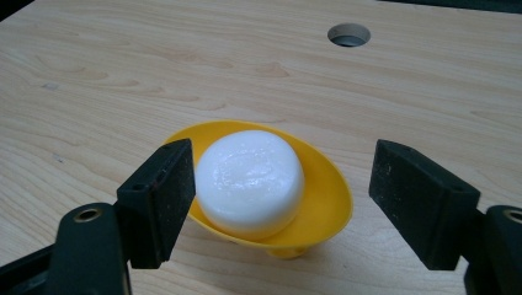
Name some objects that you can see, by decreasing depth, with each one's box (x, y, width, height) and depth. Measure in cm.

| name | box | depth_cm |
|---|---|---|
| yellow plastic egg cup | [165, 120, 188, 138] | 15.9 |
| white egg | [196, 130, 108, 110] | 15.1 |

